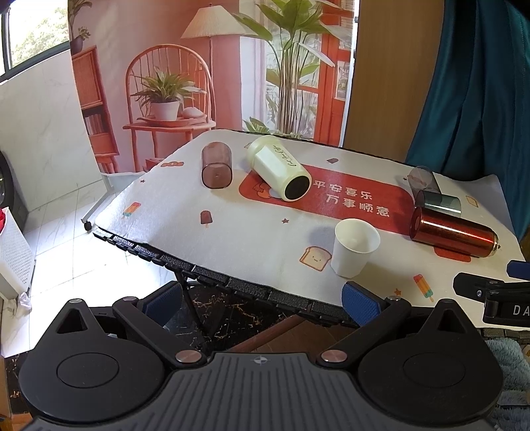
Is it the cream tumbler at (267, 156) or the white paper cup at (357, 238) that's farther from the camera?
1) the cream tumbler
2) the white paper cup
1

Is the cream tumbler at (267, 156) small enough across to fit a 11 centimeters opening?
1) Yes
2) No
1

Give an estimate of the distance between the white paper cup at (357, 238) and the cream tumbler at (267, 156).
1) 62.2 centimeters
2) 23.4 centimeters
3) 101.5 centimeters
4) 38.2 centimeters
2

